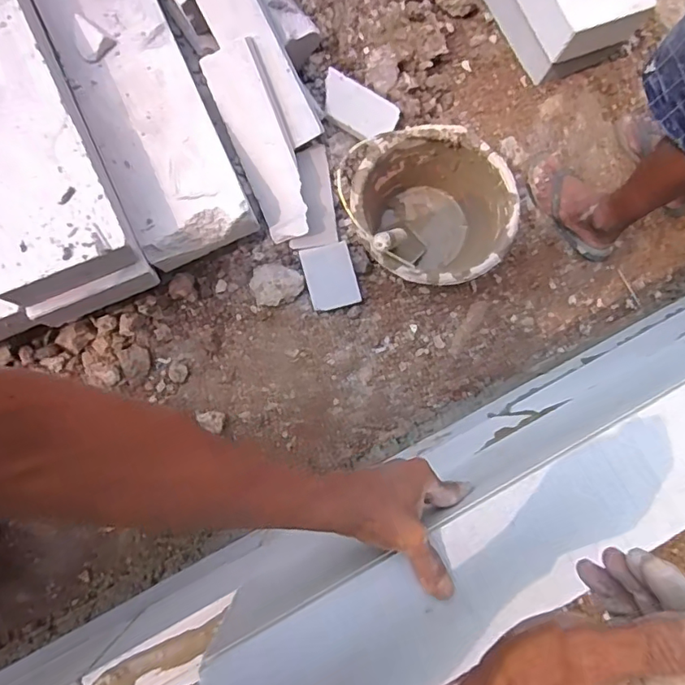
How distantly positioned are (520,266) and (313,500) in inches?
32.92

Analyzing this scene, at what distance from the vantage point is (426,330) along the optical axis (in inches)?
40.88

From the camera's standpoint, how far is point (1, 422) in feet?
0.76

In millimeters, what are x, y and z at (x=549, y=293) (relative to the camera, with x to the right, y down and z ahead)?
(428, -102, 1048)

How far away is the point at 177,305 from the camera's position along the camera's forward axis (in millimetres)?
997

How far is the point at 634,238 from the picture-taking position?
1.06 metres

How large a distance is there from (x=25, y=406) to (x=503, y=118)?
110.8 centimetres

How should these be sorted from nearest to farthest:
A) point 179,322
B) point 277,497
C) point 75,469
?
1. point 75,469
2. point 277,497
3. point 179,322

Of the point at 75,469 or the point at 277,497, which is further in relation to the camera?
the point at 277,497

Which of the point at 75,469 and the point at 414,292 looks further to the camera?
the point at 414,292

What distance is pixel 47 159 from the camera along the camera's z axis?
0.76 metres

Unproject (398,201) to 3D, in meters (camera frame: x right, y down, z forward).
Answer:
(0.116, -0.290, 1.043)

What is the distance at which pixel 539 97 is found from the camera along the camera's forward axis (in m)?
1.10

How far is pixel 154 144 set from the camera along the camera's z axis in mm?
867

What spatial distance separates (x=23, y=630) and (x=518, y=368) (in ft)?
3.37

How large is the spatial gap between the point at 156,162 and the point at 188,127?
0.08 m

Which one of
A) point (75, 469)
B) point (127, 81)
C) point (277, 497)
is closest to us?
point (75, 469)

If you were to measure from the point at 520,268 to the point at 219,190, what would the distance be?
61.7 centimetres

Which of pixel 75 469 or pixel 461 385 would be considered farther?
pixel 461 385

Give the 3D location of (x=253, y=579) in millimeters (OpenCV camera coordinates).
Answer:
(-98, 262, 587)

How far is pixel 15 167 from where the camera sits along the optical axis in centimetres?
75.4

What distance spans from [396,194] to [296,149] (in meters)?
0.22

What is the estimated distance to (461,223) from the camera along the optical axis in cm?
104.4
